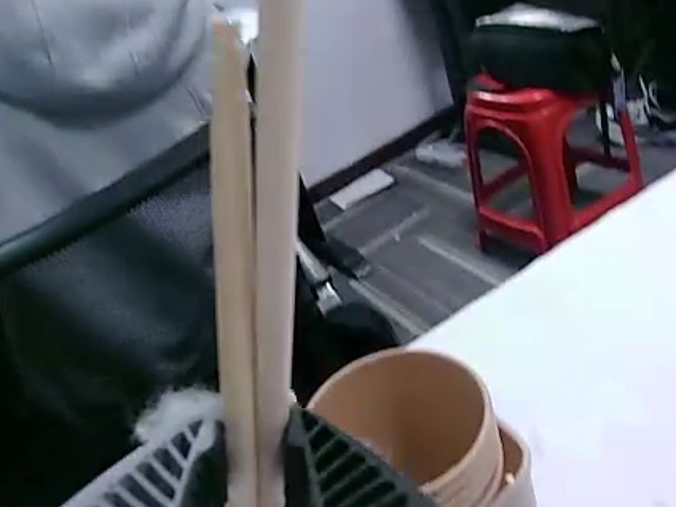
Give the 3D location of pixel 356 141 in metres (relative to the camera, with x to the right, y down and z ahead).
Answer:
(0.054, -0.344, 2.257)

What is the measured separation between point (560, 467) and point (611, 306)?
0.432ft

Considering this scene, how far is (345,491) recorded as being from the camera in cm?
10.9

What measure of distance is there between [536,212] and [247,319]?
1486 mm

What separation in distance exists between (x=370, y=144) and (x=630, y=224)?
1748 millimetres

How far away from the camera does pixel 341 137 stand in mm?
2233

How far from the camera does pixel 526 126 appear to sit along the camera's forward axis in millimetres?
1456

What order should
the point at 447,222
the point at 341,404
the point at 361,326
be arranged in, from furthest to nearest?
the point at 447,222 > the point at 361,326 > the point at 341,404

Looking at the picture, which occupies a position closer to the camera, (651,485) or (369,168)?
(651,485)

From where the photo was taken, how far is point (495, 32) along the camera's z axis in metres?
1.55

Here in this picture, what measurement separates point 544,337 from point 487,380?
50 mm

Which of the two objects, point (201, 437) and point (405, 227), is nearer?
point (201, 437)

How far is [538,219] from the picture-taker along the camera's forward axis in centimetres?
154.5

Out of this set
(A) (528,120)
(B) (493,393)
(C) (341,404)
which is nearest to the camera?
(C) (341,404)

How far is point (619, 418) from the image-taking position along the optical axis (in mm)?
433

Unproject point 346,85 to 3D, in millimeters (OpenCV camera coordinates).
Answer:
(24, -495, 2177)

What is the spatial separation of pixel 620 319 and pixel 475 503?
0.837ft

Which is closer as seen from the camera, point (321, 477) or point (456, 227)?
point (321, 477)

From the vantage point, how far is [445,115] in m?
2.31

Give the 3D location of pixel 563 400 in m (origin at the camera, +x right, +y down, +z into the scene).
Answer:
(0.135, 0.089, 0.453)

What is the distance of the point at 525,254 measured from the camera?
1674 mm

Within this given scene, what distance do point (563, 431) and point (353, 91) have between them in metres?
1.85

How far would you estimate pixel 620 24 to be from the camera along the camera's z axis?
5.982 ft
